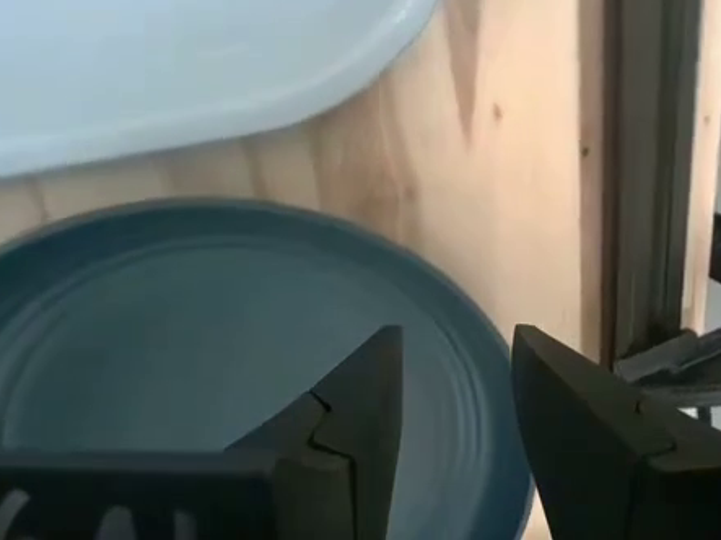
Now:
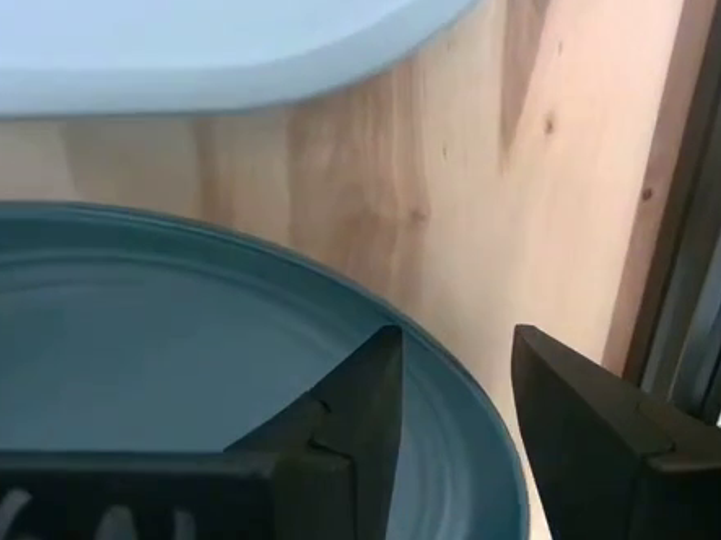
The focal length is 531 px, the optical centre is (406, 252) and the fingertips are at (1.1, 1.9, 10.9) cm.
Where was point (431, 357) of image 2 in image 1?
[446, 294]
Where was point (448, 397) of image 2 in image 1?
[460, 330]
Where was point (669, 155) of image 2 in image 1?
[595, 121]
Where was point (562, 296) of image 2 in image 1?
[536, 239]
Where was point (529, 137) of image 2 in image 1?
[483, 125]
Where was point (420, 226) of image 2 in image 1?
[415, 198]
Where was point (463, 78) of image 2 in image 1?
[426, 85]
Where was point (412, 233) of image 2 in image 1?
[410, 204]
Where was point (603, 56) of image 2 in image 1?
[526, 57]
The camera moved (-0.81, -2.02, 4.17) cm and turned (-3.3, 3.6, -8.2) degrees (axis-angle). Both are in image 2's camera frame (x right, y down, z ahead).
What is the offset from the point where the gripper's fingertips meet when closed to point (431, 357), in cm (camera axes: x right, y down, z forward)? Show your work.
In image 1: (446, 294)
Lens distortion: small
Without the rotation = (446, 294) rotated by (3.3, -3.6, 8.2) degrees = (408, 266)
Shift in y = 266 - 357 = -91 px
Pixels from centre = 266 - 252 = 14 px
Depth = (focal length × move down - pixels from centre × move ahead) / shift = (531 × (-2.02) - 14 × 4.17) / (-91) = (-1072.62 - 58.38) / (-91) = -1131 / (-91) = 12.4 cm
Right of the camera = (x - centre x) × depth / focal length = (431 - 406) × 12.4 / 531 = 0.6 cm
Down from the camera = (y - centre y) × depth / focal length = (357 - 252) × 12.4 / 531 = 2.5 cm
From the fingertips = (right, down, depth) - fingertips = (0.6, 2.5, 12.4) - (1.1, 1.9, 10.9) = (-0.5, 0.6, 1.5) cm
Would the fingertips close on that exact spot? maybe
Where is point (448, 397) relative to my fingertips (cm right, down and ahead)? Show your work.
In image 1: (460, 330)
Lens distortion: small
Without the rotation = (460, 330) rotated by (3.3, -3.6, 8.2) degrees = (417, 303)
Shift in y = 303 - 397 = -94 px
Pixels from centre = 303 - 252 = 51 px
Depth = (focal length × move down - pixels from centre × move ahead) / shift = (531 × (-2.02) - 51 × 4.17) / (-94) = (-1072.62 - 212.67) / (-94) = -1285.29 / (-94) = 13.7 cm
Right of the camera = (x - centre x) × depth / focal length = (448 - 406) × 13.7 / 531 = 1.1 cm
Down from the camera = (y - centre y) × depth / focal length = (397 - 252) × 13.7 / 531 = 3.7 cm
From the fingertips = (right, down, depth) - fingertips = (1.1, 3.7, 13.7) - (1.1, 1.9, 10.9) = (0.0, 1.8, 2.8) cm
Would the fingertips close on that exact spot? no
